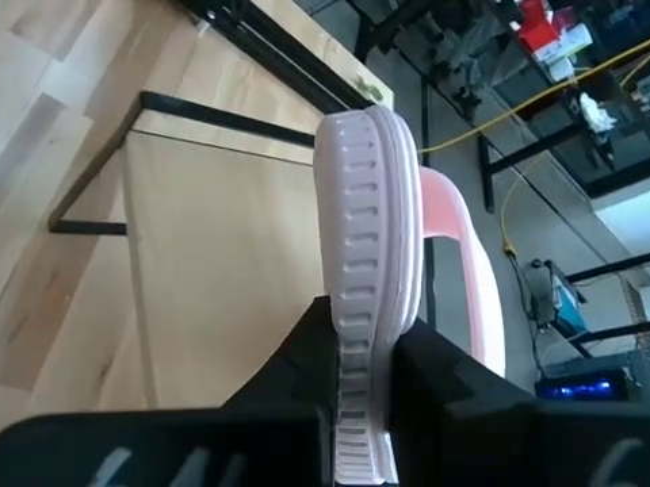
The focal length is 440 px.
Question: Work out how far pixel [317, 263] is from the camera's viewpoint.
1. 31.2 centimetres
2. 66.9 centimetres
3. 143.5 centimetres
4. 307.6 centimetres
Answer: 1. 31.2 centimetres

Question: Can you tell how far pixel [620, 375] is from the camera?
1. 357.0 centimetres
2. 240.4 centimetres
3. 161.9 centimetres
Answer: 2. 240.4 centimetres

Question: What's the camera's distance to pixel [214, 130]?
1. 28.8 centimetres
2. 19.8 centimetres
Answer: 1. 28.8 centimetres

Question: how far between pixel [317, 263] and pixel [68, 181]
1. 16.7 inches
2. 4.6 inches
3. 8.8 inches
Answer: 3. 8.8 inches

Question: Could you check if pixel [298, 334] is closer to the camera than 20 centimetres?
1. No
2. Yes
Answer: 2. Yes

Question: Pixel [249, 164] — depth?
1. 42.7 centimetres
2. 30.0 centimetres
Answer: 2. 30.0 centimetres

